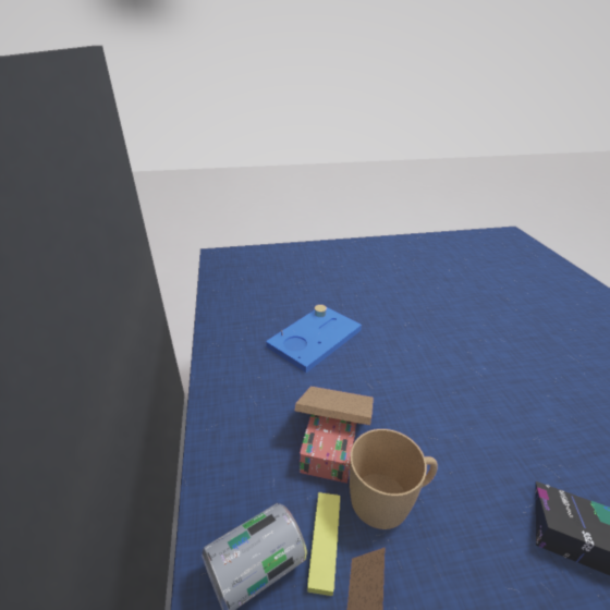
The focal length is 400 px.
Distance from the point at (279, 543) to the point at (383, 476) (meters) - 0.21 metres
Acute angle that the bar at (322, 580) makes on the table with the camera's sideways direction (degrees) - 82 degrees
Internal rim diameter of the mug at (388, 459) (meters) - 0.10 metres
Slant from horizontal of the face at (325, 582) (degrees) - 0 degrees
